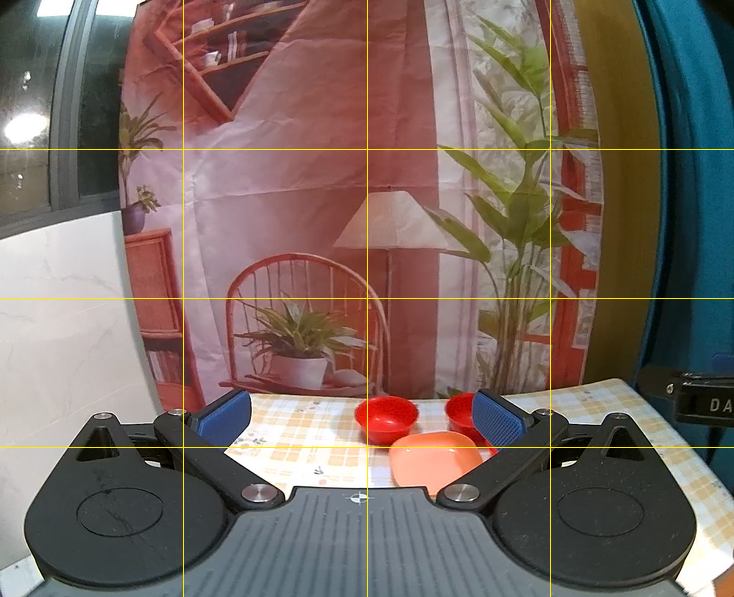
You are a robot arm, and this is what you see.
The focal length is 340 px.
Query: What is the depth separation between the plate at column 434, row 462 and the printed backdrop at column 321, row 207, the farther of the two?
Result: 166 mm.
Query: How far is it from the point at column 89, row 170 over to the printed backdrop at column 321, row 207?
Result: 846 mm.
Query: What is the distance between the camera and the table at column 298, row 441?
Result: 589 mm.
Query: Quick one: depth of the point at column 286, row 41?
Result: 557 mm.
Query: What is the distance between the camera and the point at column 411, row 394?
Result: 796 mm.
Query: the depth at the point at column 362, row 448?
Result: 568 mm.
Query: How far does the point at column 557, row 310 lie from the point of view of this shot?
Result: 673 mm.
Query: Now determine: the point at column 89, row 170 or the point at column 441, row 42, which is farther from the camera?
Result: The point at column 89, row 170.
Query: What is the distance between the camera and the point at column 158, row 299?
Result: 792 mm.
